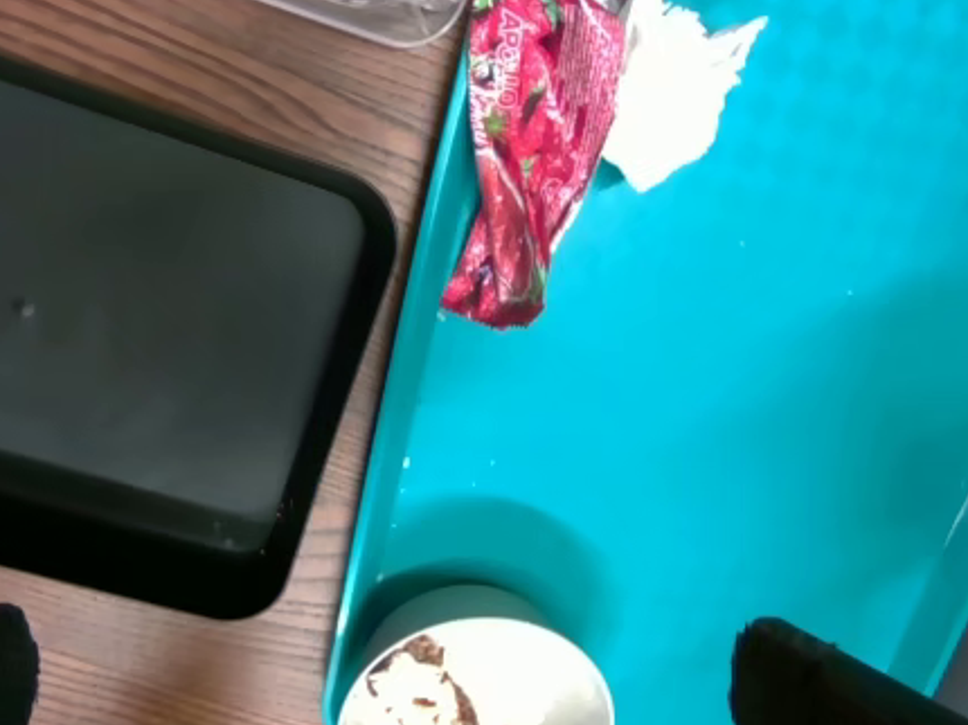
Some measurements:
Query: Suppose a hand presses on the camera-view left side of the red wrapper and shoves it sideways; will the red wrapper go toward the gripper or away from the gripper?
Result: Away from the gripper
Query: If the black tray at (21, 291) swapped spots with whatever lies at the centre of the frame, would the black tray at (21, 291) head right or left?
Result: Right
